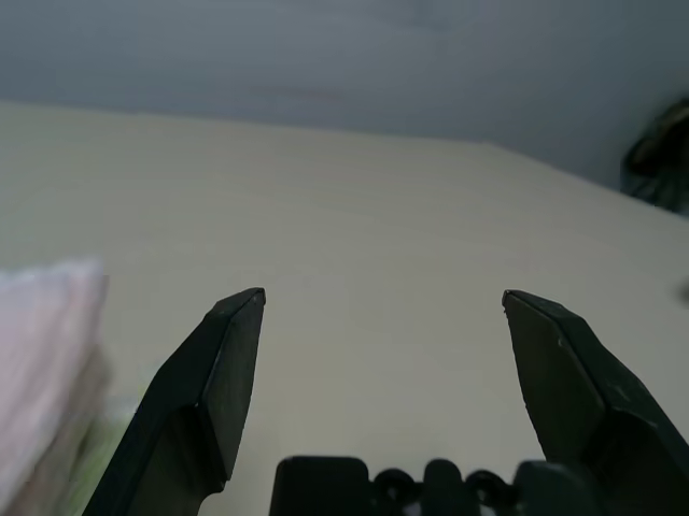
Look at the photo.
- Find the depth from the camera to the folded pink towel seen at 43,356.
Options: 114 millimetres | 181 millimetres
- 114 millimetres
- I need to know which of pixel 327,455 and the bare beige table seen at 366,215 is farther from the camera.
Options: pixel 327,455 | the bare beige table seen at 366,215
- the bare beige table seen at 366,215
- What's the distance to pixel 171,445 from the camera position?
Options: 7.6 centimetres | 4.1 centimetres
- 7.6 centimetres
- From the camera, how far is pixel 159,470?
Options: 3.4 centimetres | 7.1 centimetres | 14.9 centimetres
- 7.1 centimetres
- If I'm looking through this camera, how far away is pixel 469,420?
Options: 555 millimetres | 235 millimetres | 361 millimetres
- 235 millimetres
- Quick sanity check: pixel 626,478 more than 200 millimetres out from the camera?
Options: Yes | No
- No
